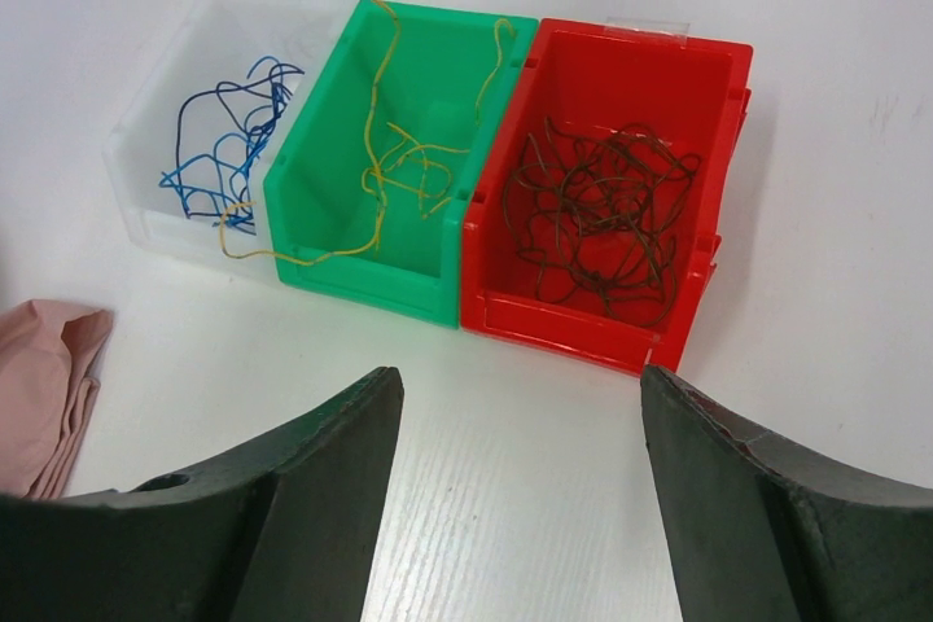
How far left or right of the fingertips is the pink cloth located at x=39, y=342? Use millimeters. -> 326 millimeters to the left
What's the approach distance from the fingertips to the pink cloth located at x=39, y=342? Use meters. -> 0.140 meters
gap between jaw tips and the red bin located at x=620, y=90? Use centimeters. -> 25.0 centimeters
